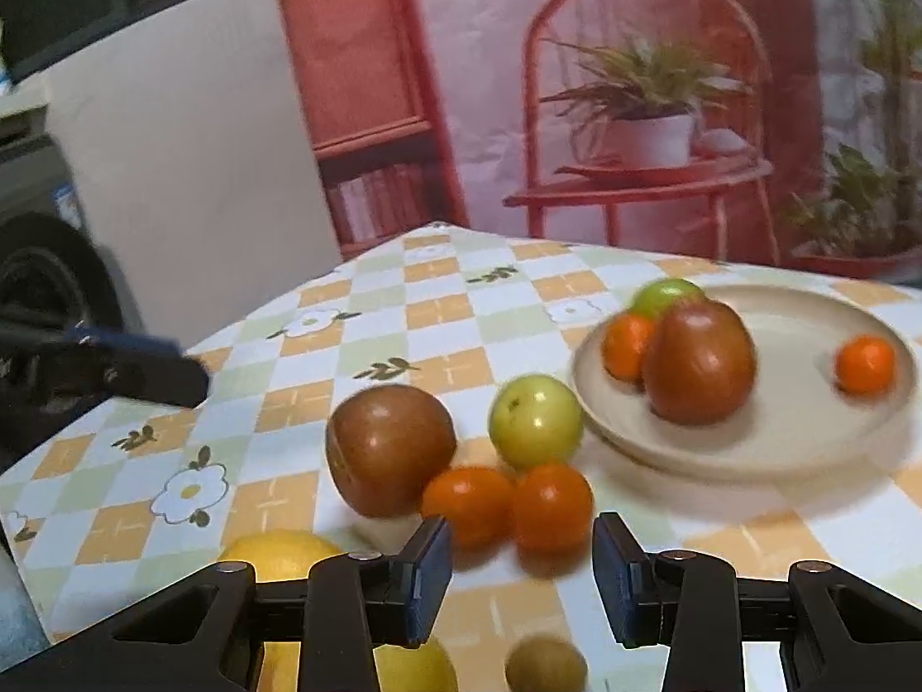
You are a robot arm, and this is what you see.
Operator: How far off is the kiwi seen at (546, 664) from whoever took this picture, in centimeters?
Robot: Approximately 18.5 centimeters.
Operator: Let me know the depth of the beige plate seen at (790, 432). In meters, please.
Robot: About 0.294 meters.
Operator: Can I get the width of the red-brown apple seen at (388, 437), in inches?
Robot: The red-brown apple seen at (388, 437): about 2.3 inches.
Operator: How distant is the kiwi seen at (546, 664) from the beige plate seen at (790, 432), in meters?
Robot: Straight line: 0.180 meters.
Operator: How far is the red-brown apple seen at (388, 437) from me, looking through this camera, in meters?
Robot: About 0.261 meters from the camera.
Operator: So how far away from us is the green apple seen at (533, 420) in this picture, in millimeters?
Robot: It's about 286 millimeters away.
